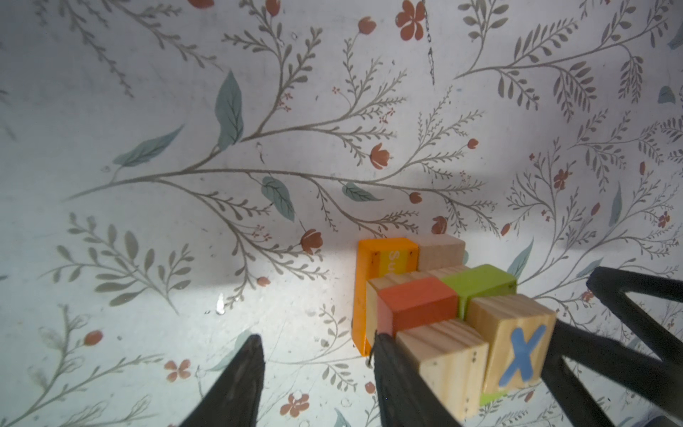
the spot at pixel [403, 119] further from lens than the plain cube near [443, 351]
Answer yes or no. yes
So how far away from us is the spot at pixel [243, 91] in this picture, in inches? It's about 4.0 in away.
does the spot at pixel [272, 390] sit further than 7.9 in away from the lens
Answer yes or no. no
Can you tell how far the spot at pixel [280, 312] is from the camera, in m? That's 0.127 m.
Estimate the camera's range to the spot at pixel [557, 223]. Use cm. Somewhere near 17.0 cm.
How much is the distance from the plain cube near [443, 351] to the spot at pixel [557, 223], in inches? 6.2 in
